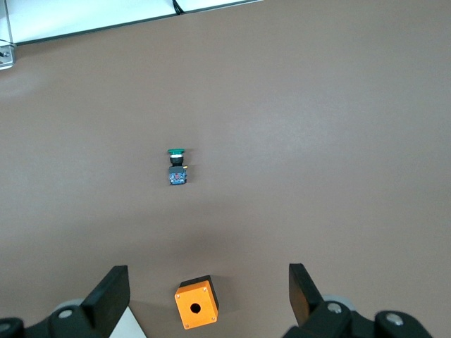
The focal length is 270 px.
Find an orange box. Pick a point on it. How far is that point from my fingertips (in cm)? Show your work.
Where the fingertips would meet: pixel (209, 269), depth ~ 16.4 cm
Orange box: pixel (196, 299), depth ~ 56.6 cm
Ahead = object depth - fingertip depth = 56.6 - 16.4 = 40.2 cm
Right of the fingertips ~ -5.3 cm
Down from the fingertips ~ 21.0 cm
Total distance = sqrt(ahead**2 + right**2 + down**2) = sqrt(40.2**2 + (-5.3)**2 + 21.0**2) = 45.7 cm
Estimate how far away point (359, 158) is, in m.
0.602
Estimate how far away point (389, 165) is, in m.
0.599
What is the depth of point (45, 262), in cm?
64.9
